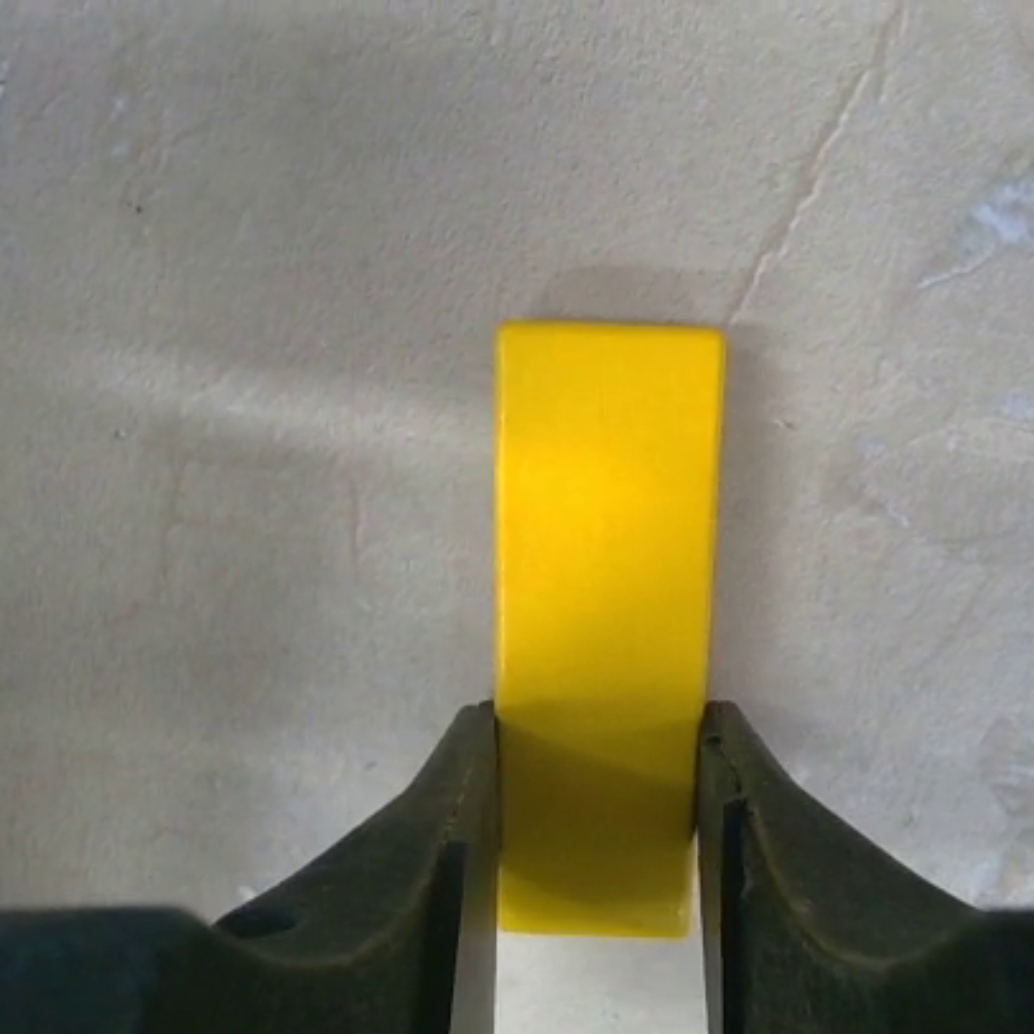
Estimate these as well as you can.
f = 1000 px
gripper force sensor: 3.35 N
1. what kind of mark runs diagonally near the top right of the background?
a thin crack-like line
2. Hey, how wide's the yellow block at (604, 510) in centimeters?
Approx. 2.9 centimeters.
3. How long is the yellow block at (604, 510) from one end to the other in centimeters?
Approx. 8.8 centimeters.
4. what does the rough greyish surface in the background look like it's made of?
it looks like concrete or plaster.
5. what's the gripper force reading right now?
3.35 N
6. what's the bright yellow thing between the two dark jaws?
a rectangular block
